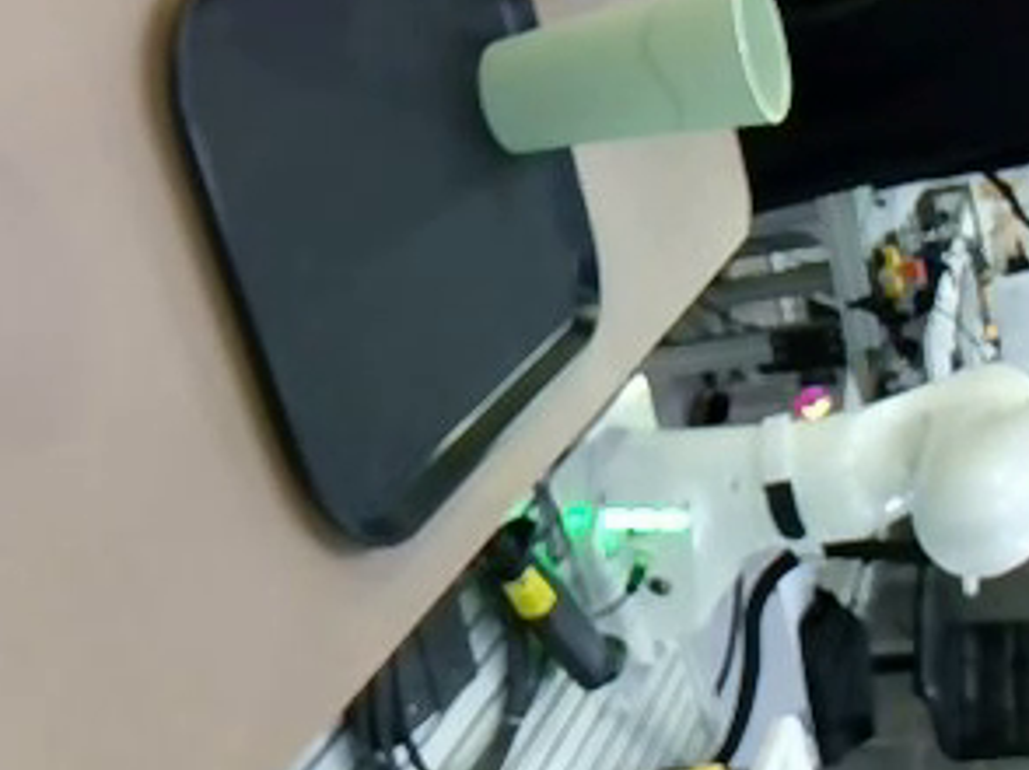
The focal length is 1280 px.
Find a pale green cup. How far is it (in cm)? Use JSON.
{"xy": [687, 57], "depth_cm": 64.4}
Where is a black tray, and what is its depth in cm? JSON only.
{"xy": [407, 264], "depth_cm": 61.3}
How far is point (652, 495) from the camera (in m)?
1.08
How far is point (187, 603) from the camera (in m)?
0.45
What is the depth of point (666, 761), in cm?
121.4
